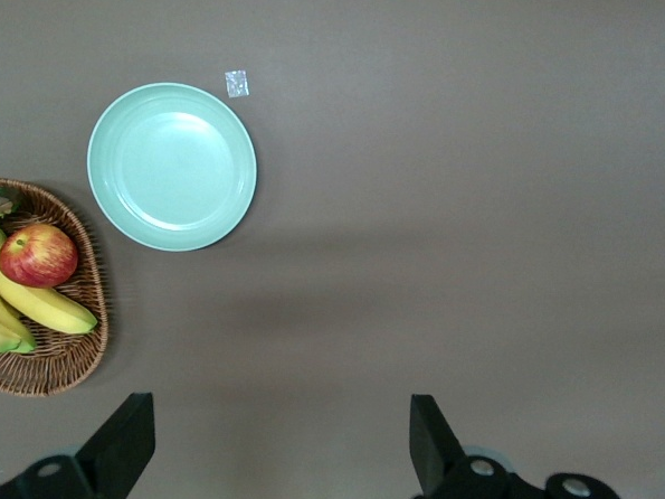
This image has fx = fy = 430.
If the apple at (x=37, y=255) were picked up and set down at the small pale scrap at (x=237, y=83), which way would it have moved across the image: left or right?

Right.

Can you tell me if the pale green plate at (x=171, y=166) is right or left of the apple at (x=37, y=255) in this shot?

Right.

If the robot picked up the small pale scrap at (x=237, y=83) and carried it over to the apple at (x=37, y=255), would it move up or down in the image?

Down.

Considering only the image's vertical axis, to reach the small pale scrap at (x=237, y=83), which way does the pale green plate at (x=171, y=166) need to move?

Up.

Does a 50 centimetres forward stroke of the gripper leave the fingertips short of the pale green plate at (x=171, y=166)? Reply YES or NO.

NO.

